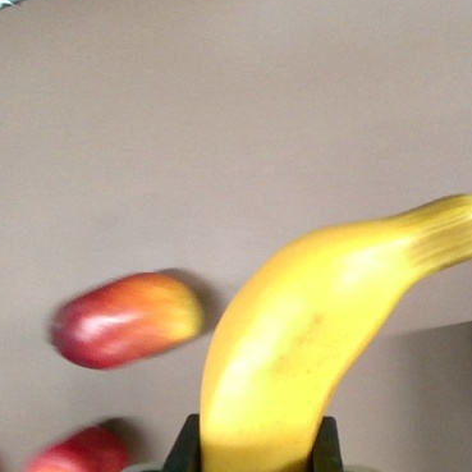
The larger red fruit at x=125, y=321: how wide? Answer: 61 millimetres
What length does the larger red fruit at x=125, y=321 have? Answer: 115 millimetres
